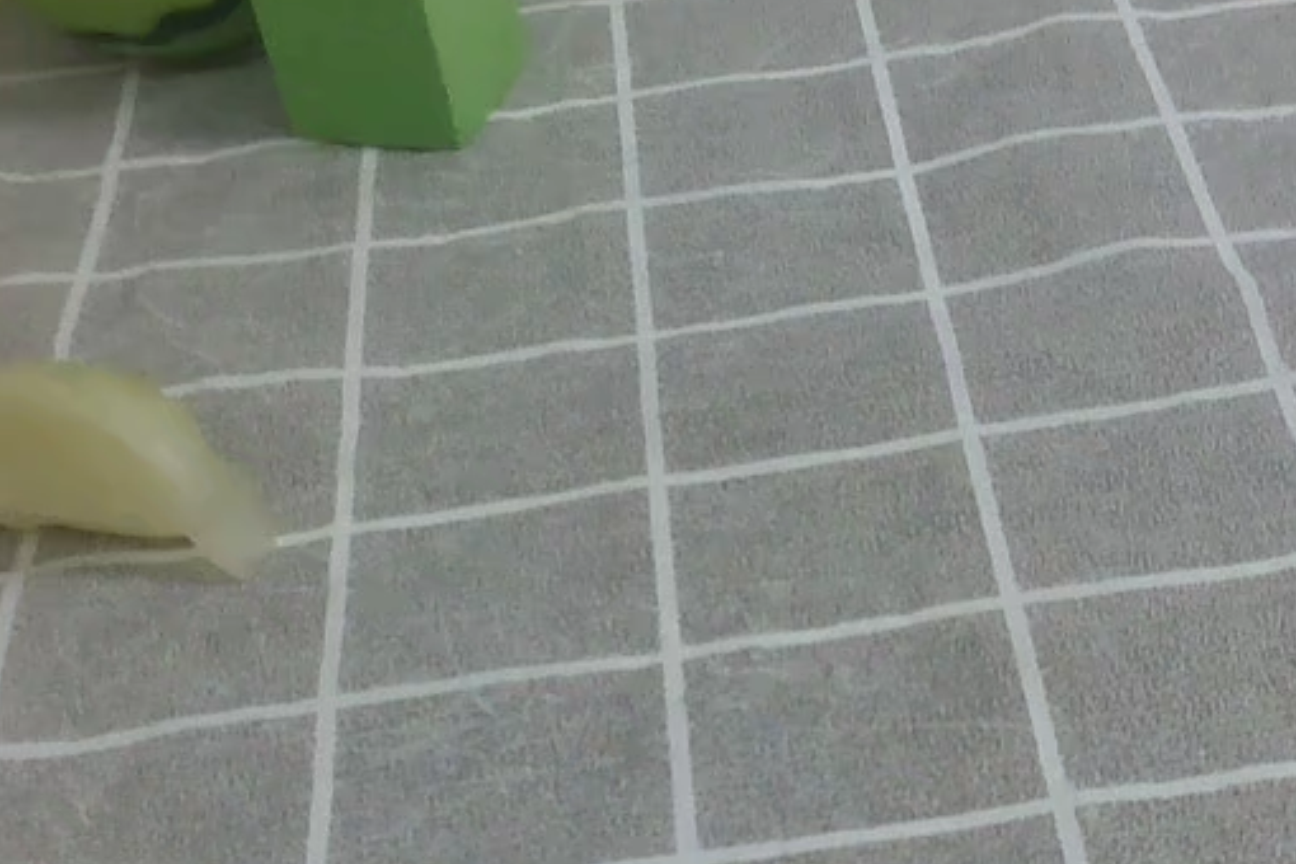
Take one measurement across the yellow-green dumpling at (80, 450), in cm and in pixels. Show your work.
True size: about 2.5 cm
Edge pixels: (76, 529), (86, 367)
Size in the image = sqrt((86 - 76)^2 + (529 - 367)^2) = 162 px
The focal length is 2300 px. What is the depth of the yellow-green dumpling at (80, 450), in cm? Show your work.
Distance = focal length * true size / size in the image = 2300 * 2.5 / 162 = 35.5 cm
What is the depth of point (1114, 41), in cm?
45.2
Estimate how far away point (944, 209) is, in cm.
41.5
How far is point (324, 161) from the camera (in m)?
0.45
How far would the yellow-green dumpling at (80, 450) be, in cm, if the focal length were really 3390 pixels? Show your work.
Distance = focal length * true size / size in the image = 3390 * 2.5 / 162 = 52.3 cm
